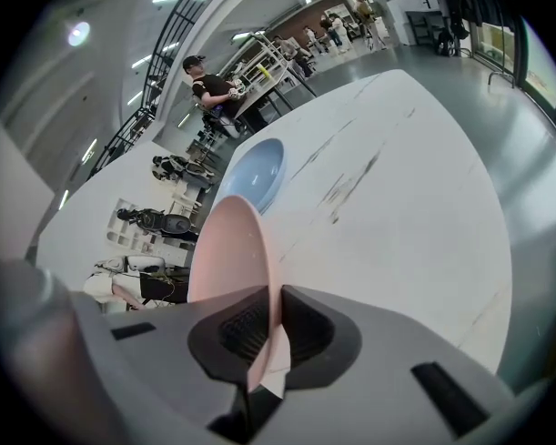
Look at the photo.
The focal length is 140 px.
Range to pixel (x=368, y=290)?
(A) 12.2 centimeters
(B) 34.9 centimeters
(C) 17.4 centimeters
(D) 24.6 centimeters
A
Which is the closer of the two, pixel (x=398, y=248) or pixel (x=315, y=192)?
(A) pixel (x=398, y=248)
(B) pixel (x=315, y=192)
A
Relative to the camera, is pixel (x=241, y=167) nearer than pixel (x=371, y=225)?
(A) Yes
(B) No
B
